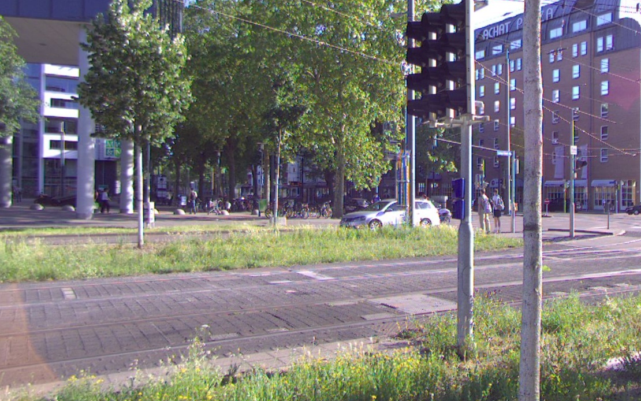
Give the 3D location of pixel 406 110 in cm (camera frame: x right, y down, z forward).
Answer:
(90, -91, 587)

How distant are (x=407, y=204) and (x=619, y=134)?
2213 inches

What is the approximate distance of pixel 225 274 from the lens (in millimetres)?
11294

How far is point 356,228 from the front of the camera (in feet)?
65.2

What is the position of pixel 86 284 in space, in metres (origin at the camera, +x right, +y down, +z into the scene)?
(-3.80, 1.32, 9.96)

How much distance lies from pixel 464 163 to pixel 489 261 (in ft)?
27.0

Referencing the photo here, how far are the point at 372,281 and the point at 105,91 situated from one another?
29.2 ft

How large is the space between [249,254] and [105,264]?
3013mm

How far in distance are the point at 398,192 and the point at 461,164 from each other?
15.9 m

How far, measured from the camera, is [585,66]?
7016 centimetres

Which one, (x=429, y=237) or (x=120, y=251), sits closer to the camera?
(x=120, y=251)

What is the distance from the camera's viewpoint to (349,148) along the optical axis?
3632cm

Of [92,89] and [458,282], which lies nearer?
[458,282]

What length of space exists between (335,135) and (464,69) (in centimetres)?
3138

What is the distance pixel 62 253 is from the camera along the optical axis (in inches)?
504

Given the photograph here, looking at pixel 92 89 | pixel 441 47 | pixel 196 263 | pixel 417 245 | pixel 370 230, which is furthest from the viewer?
pixel 370 230

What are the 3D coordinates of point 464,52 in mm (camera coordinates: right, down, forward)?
(1344, -1316, 5127)

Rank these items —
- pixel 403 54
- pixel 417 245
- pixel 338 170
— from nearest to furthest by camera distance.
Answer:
1. pixel 403 54
2. pixel 417 245
3. pixel 338 170

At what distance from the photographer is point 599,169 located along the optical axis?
6896cm

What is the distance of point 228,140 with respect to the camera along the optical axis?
188ft

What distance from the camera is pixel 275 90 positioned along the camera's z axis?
2738 cm

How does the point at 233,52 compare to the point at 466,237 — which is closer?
the point at 466,237

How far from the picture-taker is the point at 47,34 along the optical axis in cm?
3469
